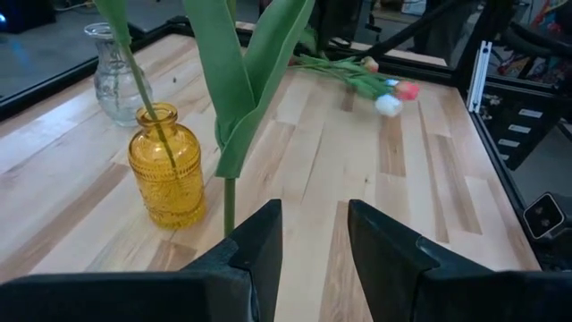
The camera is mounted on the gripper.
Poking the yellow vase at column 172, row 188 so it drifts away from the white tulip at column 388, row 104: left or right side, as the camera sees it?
right
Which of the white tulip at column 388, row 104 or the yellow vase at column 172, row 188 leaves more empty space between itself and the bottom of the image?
the white tulip
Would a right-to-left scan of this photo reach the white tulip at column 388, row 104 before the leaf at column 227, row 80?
yes
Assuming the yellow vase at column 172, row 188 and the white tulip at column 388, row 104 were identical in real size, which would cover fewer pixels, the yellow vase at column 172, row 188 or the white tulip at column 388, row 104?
the white tulip
